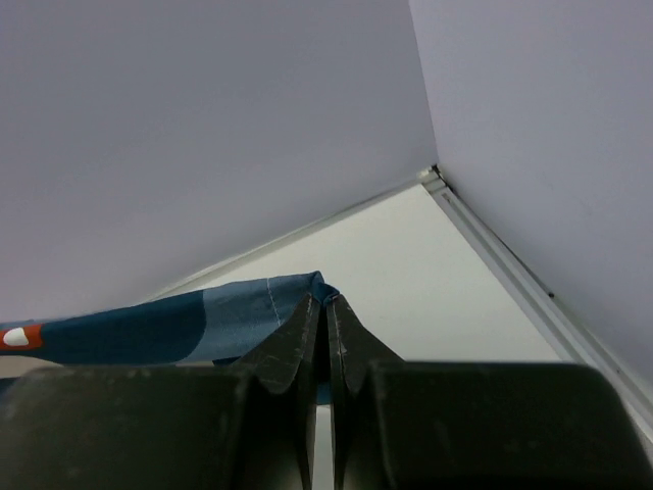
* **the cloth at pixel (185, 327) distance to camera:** 15 cm.
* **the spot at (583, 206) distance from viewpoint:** 43 cm.
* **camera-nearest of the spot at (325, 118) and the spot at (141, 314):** The spot at (141, 314).
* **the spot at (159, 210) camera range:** 72 cm.
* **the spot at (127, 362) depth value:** 16 cm.
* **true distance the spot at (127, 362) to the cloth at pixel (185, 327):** 3 cm.
